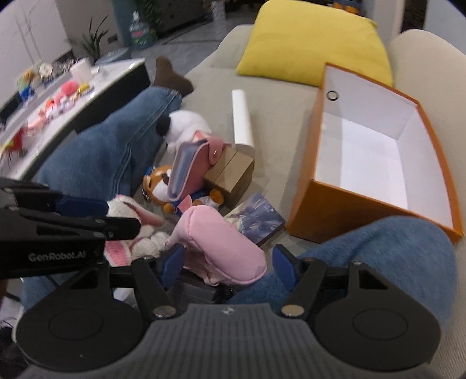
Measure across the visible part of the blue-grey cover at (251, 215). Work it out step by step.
Real size: about 6.2 cm
Endpoints: (241, 203), (271, 237)
Size in pixels = sqrt((271 - 241)^2 + (237 - 203)^2) = 45 px
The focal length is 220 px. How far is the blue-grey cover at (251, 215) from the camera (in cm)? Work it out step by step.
Distance from the camera = focal length * real size / size in pixels = 220 * 6.2 / 45 = 30.3 cm
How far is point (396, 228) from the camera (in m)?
0.129
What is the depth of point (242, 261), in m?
0.193
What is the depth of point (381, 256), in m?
0.120
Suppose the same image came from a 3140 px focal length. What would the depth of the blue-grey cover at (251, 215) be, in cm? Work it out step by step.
Distance from the camera = focal length * real size / size in pixels = 3140 * 6.2 / 45 = 432.6 cm
